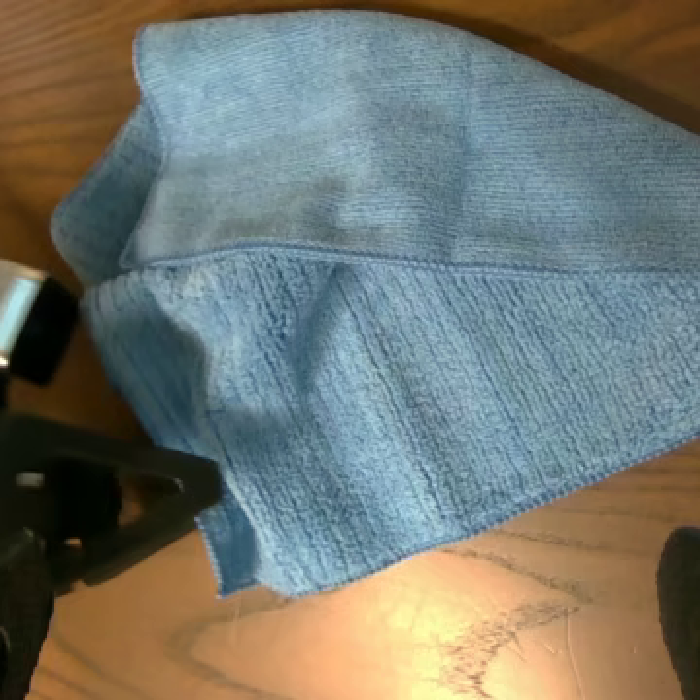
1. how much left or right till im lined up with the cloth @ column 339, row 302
left: 0.3 cm
